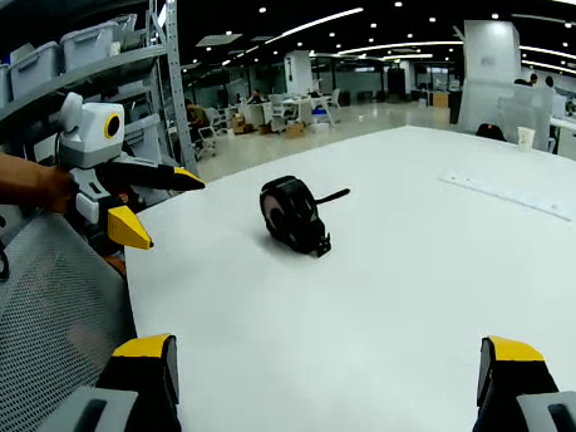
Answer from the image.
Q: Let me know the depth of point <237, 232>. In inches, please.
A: Around 16.1in.
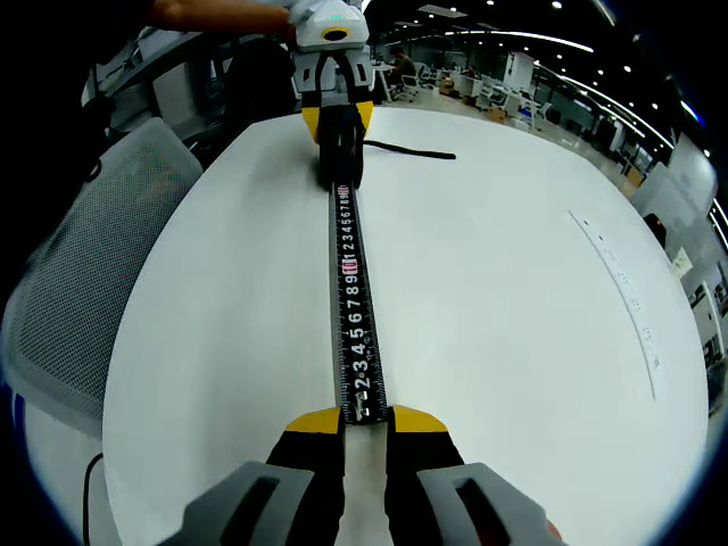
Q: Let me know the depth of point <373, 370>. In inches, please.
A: Around 5.0in.
